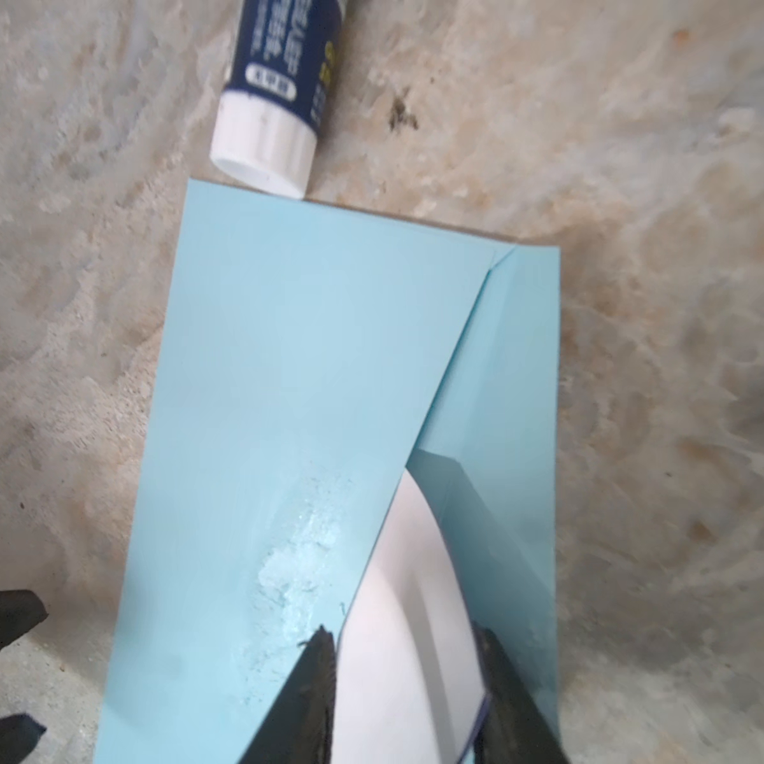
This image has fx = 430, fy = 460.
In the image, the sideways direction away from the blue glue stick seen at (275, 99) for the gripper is right.
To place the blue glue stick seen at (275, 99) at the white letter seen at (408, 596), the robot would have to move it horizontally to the right in the image.
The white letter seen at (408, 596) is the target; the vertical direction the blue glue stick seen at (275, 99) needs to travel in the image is down.
